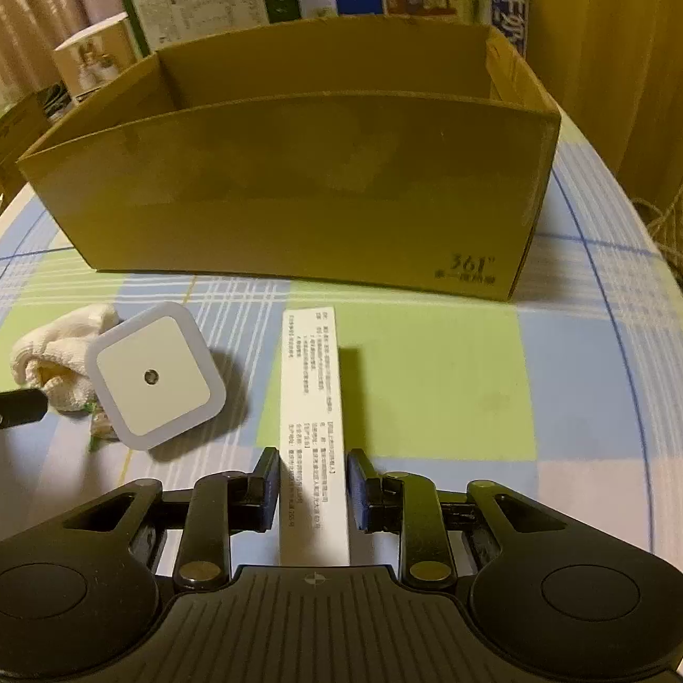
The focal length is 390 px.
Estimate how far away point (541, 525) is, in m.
0.069
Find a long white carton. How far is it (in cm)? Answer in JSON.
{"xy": [312, 420], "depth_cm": 13.7}
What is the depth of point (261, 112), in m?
0.148
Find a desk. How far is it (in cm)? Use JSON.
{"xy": [420, 368], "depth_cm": 21.1}
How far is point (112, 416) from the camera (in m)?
0.185
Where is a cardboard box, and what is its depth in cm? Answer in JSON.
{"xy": [293, 199], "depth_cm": 19.4}
